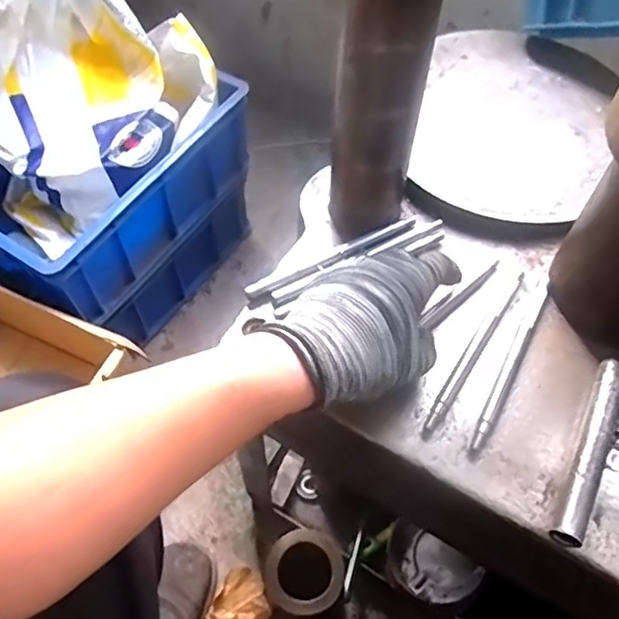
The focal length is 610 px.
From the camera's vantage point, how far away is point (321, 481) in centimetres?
84.3

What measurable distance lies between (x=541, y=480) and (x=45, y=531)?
31.8 cm

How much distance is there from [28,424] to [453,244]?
360 millimetres

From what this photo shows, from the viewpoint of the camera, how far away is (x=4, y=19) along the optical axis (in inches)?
30.74

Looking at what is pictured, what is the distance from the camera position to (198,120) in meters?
0.842

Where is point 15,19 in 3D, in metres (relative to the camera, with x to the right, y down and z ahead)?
(-0.379, -0.374, 0.790)

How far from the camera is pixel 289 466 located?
83.3 centimetres

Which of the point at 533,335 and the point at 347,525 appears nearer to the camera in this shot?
the point at 533,335

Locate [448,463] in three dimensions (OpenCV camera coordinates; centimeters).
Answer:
(9.9, 10.9, 43.4)

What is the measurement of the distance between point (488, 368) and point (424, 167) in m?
0.195

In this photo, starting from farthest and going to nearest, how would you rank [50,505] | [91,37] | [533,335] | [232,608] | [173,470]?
1. [91,37]
2. [232,608]
3. [533,335]
4. [173,470]
5. [50,505]

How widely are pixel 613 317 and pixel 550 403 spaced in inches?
3.19

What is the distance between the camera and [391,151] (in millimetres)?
458

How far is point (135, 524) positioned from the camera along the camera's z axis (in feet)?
1.126

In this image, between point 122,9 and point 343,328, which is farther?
point 122,9

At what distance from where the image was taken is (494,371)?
0.464 metres

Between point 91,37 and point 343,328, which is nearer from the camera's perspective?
point 343,328

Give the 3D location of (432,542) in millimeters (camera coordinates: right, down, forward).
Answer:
(161, 305, 801)

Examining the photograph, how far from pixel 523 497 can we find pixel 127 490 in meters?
0.263

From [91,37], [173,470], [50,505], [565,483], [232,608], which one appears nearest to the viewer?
[50,505]

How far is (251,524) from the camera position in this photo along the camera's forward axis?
83.0 cm

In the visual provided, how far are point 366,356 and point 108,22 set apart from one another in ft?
2.353

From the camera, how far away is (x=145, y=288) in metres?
0.885
